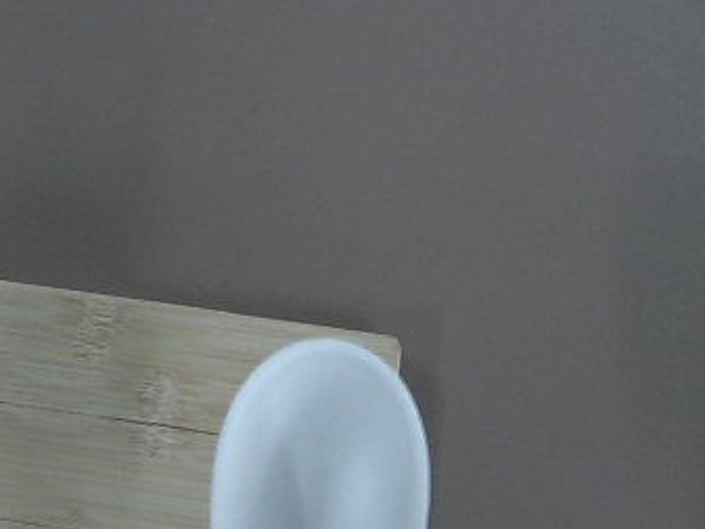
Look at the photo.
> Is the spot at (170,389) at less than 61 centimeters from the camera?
yes
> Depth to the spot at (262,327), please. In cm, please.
approximately 26.8 centimeters
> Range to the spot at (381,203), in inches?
approximately 11.5 inches
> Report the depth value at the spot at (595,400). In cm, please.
approximately 28.5 centimeters
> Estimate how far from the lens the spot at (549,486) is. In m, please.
approximately 0.278 meters
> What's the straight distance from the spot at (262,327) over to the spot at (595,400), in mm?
approximately 97 millimeters
